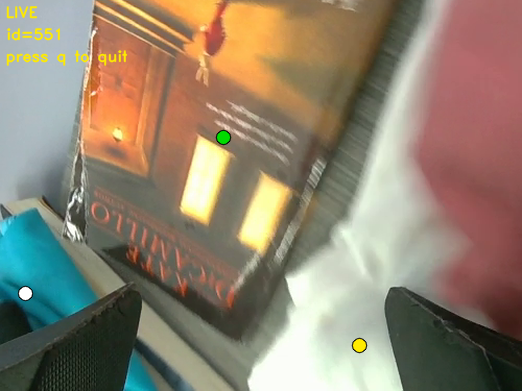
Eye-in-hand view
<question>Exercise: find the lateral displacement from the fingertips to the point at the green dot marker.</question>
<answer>Left 2.1 cm</answer>
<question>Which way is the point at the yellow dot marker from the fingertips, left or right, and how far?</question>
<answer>Right 3.5 cm</answer>
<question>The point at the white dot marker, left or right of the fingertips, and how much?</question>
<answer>Left 14.8 cm</answer>
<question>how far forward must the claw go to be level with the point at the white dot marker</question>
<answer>About 5.4 cm</answer>
